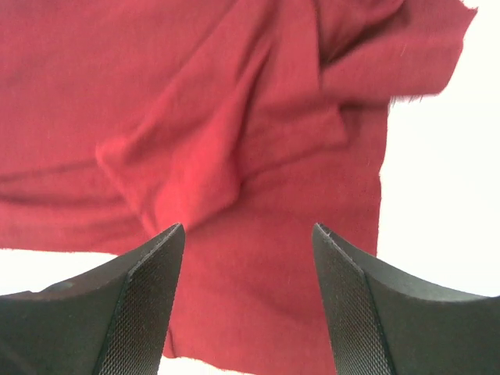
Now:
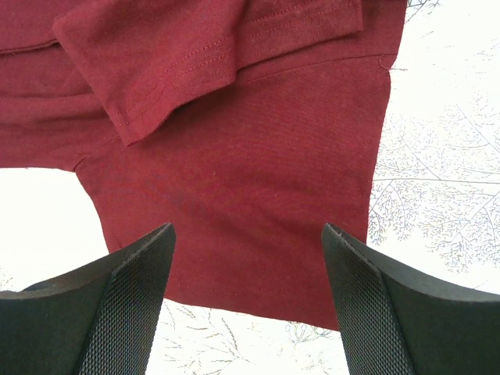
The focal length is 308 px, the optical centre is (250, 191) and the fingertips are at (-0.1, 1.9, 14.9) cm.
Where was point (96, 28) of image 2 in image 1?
[126, 156]
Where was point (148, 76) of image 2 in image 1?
[170, 190]
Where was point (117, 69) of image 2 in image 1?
[145, 185]
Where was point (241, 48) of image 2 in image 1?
[242, 164]
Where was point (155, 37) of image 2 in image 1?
[173, 159]
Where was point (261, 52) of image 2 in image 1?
[260, 164]
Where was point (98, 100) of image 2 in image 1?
[132, 208]
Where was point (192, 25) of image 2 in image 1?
[199, 152]
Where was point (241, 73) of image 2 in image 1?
[245, 180]
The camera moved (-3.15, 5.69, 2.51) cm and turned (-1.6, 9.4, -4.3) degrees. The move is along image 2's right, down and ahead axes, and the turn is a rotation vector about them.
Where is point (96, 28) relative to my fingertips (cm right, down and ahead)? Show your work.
Same point in image 1: (126, 156)
Lens distortion: small
With the camera's turn undone = (126, 156) rotated by (1.6, -9.4, 4.3) degrees = (66, 132)
Parallax in y = 132 − 28 = 104 px
Pixels from centre = 132 − 191 = -59 px
Depth = (focal length × move down − pixels from centre × move ahead) / parallax = (308 × 5.69 − (-59) × 2.51) / 104 = (1752.52 − (-148.09)) / 104 = 1900.61 / 104 = 18.3 cm
Right of the camera ≈ -9.3 cm
Down from the camera ≈ -9.8 cm
From the fingertips = (right, down, depth) − fingertips = (-9.3, -9.8, 18.3) − (-0.1, 1.9, 14.9) = (-9.2, -11.7, 3.4) cm
Would closing now pinch that exact spot? no
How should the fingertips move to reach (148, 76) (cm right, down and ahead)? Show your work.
Same point in image 1: (170, 190)
Lens distortion: small
With the camera's turn undone = (170, 190) rotated by (1.6, -9.4, 4.3) degrees = (114, 173)
Parallax in y = 173 − 76 = 97 px
Pixels from centre = 173 − 191 = -18 px
Depth = (focal length × move down − pixels from centre × move ahead) / parallax = (308 × 5.69 − (-18) × 2.51) / 97 = (1752.52 − (-45.18)) / 97 = 1797.7 / 97 = 18.5 cm
Right of the camera = (x − centre x) × depth / focal length = (148 − 250) × 18.5 / 308 = -6.1 cm
Down from the camera = (y − centre y) × depth / focal length = (76 − 191) × 18.5 / 308 = -6.9 cm
From the fingertips = (right, down, depth) − fingertips = (-6.1, -6.9, 18.5) − (-0.1, 1.9, 14.9) = (-6.0, -8.8, 3.6) cm
Would closing now pinch that exact spot? no
